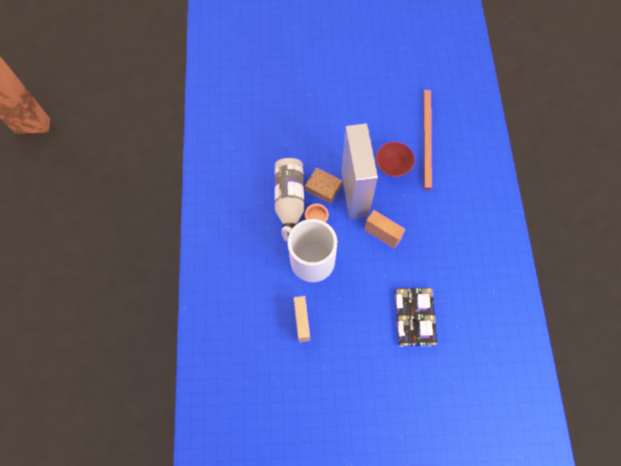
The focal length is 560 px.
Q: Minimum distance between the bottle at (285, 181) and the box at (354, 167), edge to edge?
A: about 8.3 cm
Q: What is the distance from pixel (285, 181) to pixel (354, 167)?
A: about 18.9 cm
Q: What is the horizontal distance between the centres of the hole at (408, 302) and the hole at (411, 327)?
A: about 5.0 cm
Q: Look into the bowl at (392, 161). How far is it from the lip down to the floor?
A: about 3.3 cm
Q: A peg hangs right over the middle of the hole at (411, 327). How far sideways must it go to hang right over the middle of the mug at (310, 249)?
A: about 23.6 cm
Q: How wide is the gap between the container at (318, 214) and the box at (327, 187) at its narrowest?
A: about 1.9 cm
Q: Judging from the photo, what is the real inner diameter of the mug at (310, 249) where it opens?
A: about 8.1 cm
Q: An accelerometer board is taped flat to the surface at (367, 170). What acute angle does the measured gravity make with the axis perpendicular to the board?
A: about 0°
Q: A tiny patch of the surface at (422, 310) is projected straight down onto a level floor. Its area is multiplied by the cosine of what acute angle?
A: about 0°
